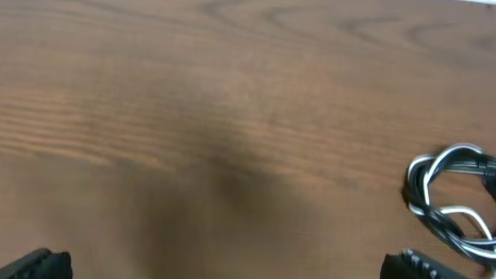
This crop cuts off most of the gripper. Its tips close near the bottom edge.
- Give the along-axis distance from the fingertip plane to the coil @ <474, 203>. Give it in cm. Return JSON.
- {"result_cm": 22.1}
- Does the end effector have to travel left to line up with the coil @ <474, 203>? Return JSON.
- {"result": false}
